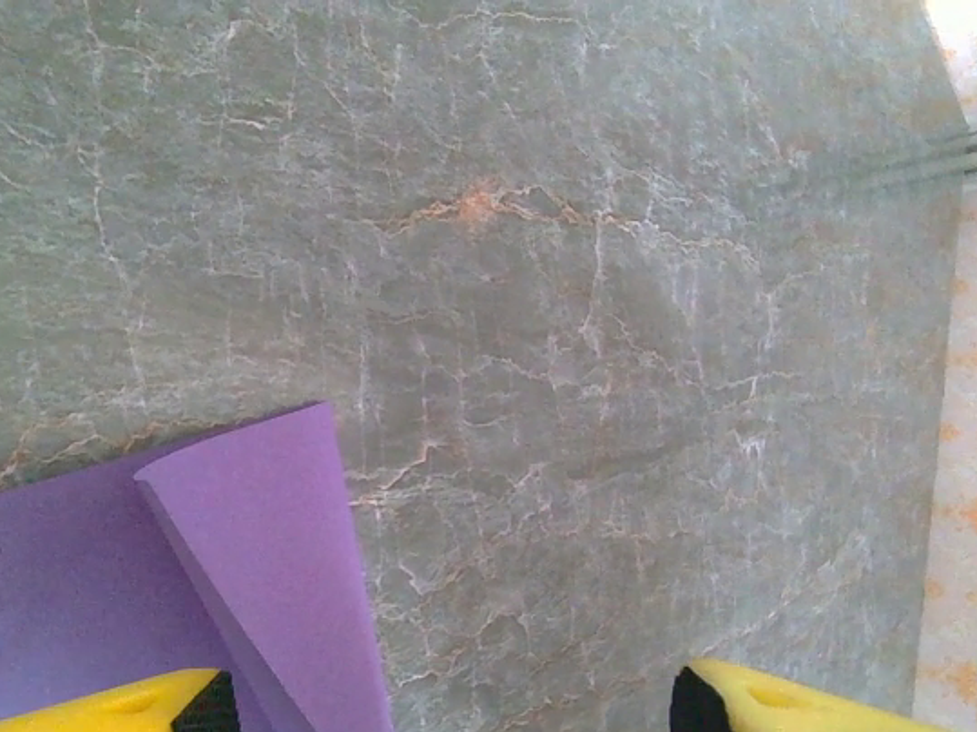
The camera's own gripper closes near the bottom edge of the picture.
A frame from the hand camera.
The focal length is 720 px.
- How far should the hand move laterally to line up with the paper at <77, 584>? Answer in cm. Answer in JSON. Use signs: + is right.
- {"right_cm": -7.1}
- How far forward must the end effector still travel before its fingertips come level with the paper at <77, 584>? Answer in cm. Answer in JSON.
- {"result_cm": 4.0}
